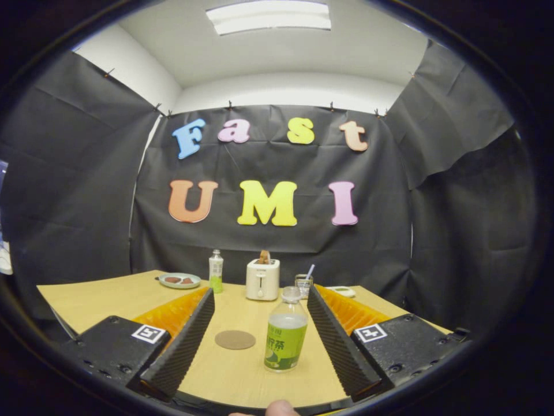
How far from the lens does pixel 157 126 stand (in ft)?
3.868

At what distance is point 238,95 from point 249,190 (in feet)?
3.810

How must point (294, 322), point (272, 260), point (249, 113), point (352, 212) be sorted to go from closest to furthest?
1. point (294, 322)
2. point (272, 260)
3. point (352, 212)
4. point (249, 113)

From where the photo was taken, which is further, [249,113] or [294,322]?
[249,113]

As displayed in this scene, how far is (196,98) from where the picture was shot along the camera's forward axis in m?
1.457

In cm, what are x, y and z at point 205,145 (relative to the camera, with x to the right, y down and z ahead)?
(-47.6, -48.5, 112.4)

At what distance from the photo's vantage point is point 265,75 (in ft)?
4.872

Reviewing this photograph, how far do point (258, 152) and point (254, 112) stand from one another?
0.428 m

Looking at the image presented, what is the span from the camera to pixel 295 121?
1.142 meters

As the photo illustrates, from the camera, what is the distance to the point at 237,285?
0.806m

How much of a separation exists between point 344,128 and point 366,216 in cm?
68.1

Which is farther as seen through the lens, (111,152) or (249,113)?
(249,113)

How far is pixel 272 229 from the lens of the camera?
97.4 cm

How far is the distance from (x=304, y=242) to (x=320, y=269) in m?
0.188

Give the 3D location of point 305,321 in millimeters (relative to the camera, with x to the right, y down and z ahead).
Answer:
(42, 175, 205)

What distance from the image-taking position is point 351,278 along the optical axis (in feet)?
2.899

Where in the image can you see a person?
(281,408)

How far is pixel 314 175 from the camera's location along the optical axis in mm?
1042
